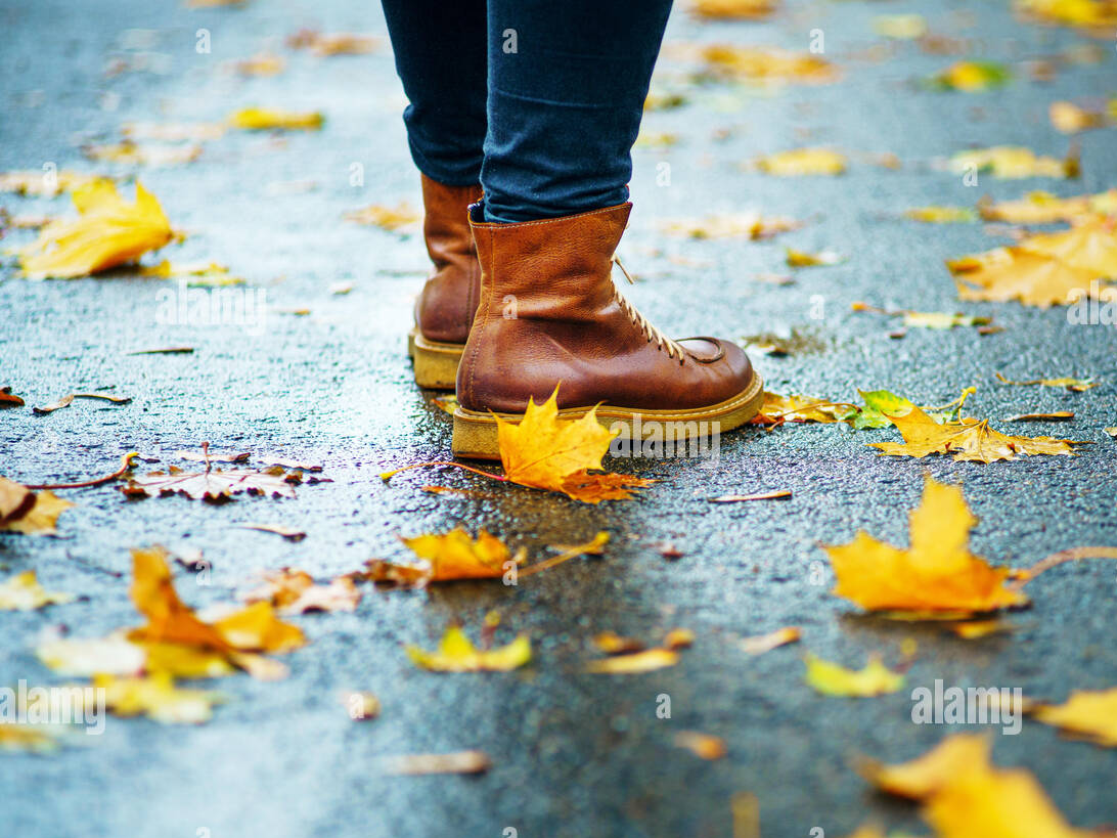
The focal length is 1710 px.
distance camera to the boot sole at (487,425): 140.4 cm.
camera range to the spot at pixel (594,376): 141.6 cm.
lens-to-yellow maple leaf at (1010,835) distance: 95.1 cm.
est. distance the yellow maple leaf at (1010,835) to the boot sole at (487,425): 61.6 cm.
